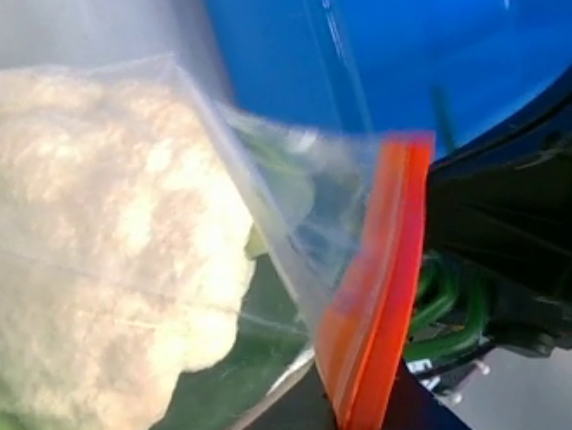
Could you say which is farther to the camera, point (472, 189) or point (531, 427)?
point (531, 427)

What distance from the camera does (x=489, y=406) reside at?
2.002ft

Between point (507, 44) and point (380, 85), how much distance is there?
142 mm

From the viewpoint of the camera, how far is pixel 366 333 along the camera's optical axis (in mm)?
103

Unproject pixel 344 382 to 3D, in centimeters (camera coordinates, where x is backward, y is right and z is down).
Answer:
(-10.3, 0.9, 2.5)

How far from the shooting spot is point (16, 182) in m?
0.234

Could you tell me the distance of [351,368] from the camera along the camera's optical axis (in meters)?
0.101

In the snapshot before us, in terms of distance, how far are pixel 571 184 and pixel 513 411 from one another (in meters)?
0.492

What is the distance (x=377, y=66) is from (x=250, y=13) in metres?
0.159

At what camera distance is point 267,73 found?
38.2 centimetres

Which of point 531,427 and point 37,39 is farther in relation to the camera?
point 531,427

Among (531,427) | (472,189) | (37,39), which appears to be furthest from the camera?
(531,427)

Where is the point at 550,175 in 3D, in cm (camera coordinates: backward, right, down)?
(-21.1, 8.5, -1.3)

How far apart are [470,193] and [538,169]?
2.4 cm

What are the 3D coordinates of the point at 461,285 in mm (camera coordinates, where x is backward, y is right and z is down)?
(-237, 63, 24)

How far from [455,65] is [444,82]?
0.019m

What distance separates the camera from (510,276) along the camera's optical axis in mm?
228

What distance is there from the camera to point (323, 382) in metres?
0.106

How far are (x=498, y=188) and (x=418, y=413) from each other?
0.144m

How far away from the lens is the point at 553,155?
0.680 feet

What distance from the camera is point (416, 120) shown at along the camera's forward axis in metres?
0.525

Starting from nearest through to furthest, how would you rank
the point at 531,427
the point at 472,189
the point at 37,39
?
1. the point at 472,189
2. the point at 37,39
3. the point at 531,427
